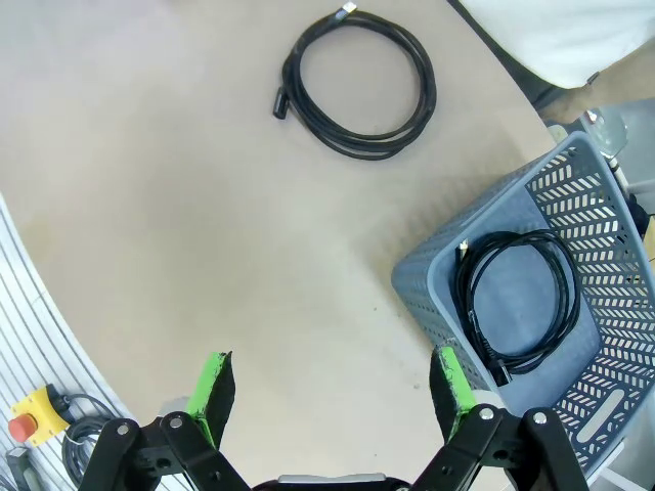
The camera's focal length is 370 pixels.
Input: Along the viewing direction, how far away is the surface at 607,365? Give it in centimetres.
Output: 36.5 centimetres.
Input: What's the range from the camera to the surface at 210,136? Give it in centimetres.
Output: 35.0 centimetres.
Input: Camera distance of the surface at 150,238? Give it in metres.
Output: 0.340 metres.
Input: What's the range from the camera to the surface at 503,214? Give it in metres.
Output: 0.383 metres.
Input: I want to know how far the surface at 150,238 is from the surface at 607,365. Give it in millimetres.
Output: 558 millimetres.
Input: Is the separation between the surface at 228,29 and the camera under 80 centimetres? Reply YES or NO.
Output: YES.
